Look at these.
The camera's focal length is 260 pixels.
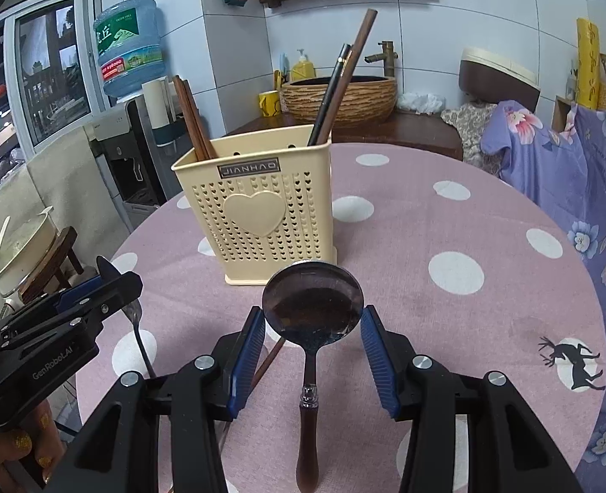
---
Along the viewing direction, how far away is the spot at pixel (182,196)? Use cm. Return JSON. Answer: {"result_cm": 52.1}
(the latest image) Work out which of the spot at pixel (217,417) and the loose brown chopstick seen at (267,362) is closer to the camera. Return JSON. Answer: {"result": "spot at pixel (217,417)"}
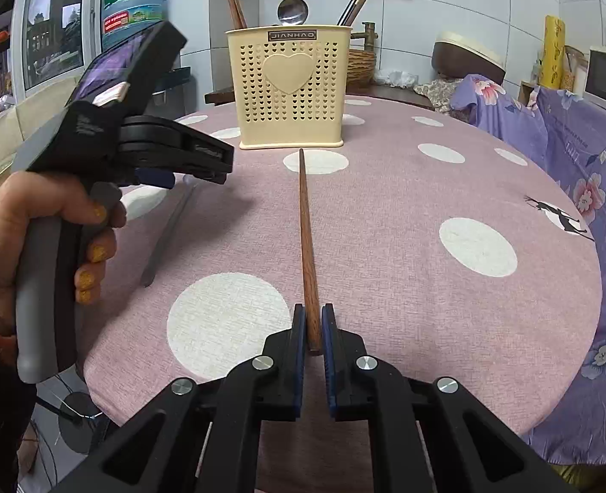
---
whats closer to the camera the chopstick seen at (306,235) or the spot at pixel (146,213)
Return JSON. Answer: {"result": "chopstick seen at (306,235)"}
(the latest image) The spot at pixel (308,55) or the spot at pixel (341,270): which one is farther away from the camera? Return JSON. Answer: {"result": "spot at pixel (308,55)"}
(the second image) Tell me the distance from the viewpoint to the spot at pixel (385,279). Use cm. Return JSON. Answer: {"result_cm": 15.0}
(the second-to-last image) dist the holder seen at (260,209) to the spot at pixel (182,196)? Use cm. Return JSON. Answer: {"result_cm": 37.6}
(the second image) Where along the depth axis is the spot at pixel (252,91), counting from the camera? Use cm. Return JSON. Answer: {"result_cm": 26.6}
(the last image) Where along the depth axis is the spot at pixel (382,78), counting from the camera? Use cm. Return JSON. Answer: {"result_cm": 90.9}
